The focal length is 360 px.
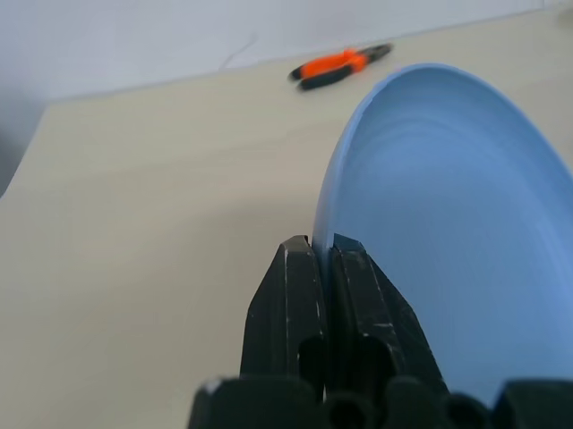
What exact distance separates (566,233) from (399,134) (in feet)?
0.389

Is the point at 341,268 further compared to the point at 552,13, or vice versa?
the point at 552,13

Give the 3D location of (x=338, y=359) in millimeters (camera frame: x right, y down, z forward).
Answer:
(10, 27, 67)

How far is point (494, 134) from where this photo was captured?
0.615 ft

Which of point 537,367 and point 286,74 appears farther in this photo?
point 286,74

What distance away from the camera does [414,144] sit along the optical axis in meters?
0.159

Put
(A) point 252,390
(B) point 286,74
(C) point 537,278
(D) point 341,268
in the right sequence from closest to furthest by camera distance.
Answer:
(A) point 252,390, (D) point 341,268, (C) point 537,278, (B) point 286,74

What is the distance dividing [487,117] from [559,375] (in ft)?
0.424

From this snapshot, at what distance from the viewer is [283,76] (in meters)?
0.473

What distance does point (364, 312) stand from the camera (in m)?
0.066

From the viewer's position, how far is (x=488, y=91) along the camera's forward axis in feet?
0.579

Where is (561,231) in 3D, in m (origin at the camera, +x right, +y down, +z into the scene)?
(0.151, 0.008, 0.189)

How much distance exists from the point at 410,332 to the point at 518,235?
15.8cm

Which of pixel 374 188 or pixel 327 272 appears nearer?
pixel 327 272

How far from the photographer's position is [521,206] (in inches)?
7.44

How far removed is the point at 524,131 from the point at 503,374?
4.97 inches

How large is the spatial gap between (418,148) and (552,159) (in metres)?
0.091

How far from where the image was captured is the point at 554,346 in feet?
0.551

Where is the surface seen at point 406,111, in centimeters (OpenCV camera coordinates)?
(5.3, -4.6, 15.4)

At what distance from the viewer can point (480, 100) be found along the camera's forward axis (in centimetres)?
17.7

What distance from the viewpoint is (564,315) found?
0.578 ft

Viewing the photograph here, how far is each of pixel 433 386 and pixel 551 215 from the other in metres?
0.182

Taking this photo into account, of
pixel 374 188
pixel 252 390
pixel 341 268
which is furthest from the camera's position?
pixel 374 188
